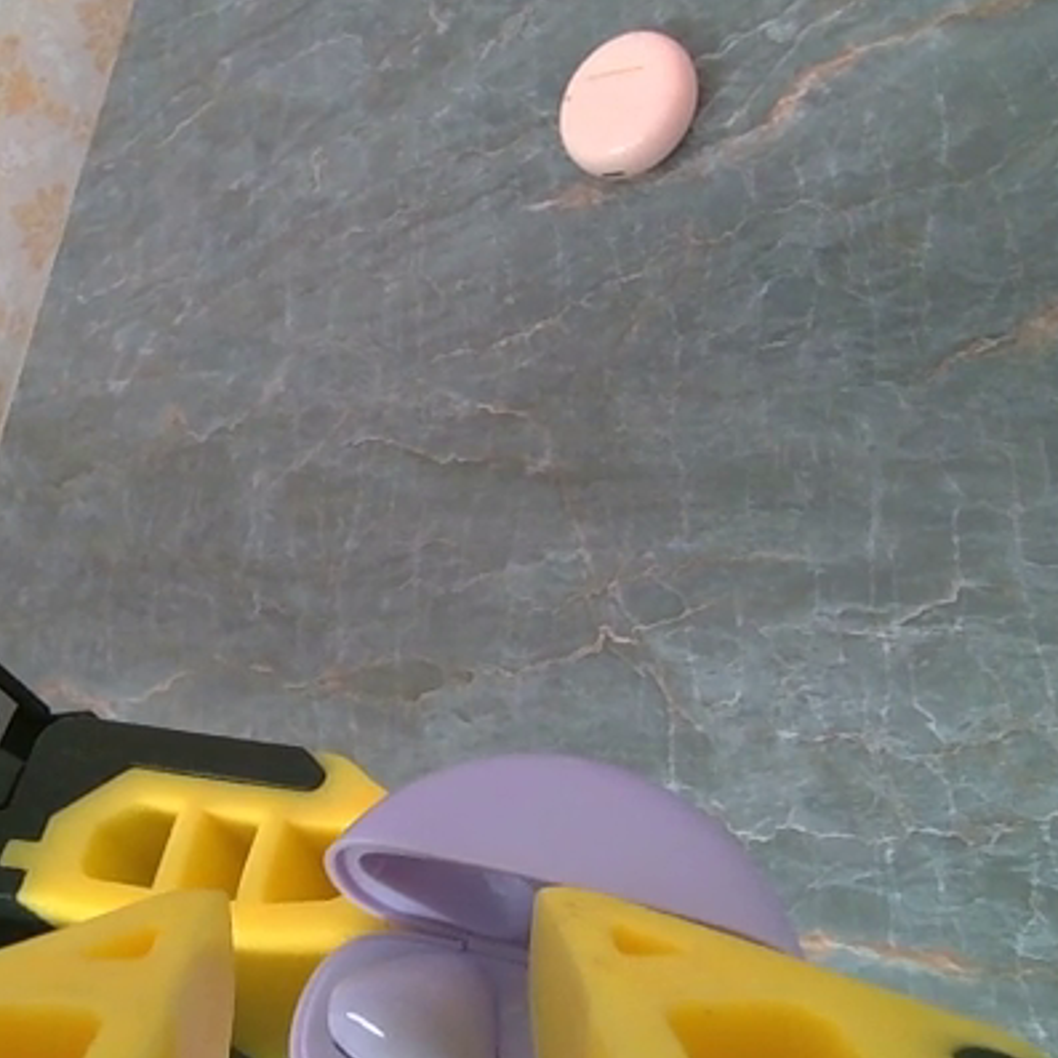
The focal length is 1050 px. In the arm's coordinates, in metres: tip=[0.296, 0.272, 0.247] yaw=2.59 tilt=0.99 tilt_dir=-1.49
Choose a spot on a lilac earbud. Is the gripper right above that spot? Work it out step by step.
Lilac earbud: at (411, 1019)
Going straight down, the gripper lands at: (490, 925)
Gap right in the picture ≈ -0.005 m
Gap up in the picture ≈ -0.009 m
Picture right, in the arm's axes = (cos(yaw), sin(yaw)) = (cos(2.59), sin(2.59)) = (-0.852, 0.524)
Picture up, in the arm's axes = (-sin(yaw), cos(yaw)) = (-0.524, -0.852)
Move = gap right * picture right + gap up * picture up = -0.005 * (-0.852, 0.524) + (-0.009) * (-0.524, -0.852) = (0.009, 0.005) m
Goal = tip + move = (0.296, 0.272) + (0.009, 0.005) = (0.305, 0.277) m
Distance to move = sqrt(0.009^2 + 0.005^2) = 0.010 m
Lined up (within 0.02 m)? 0.010 < 0.02, so yes
